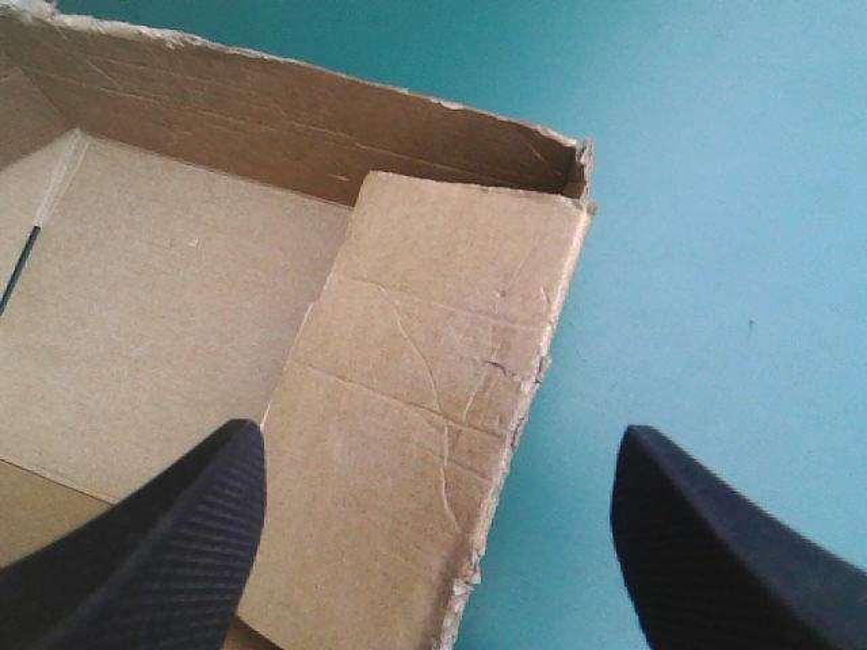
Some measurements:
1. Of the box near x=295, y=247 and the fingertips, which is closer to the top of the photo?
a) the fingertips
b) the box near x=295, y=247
b) the box near x=295, y=247
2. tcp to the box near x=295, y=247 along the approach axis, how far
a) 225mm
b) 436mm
a) 225mm
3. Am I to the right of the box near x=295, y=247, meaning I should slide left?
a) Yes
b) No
a) Yes
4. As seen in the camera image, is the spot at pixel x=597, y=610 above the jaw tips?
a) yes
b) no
b) no
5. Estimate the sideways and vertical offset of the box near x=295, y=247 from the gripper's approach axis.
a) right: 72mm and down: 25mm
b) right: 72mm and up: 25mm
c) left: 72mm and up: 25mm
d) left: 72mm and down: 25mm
d) left: 72mm and down: 25mm
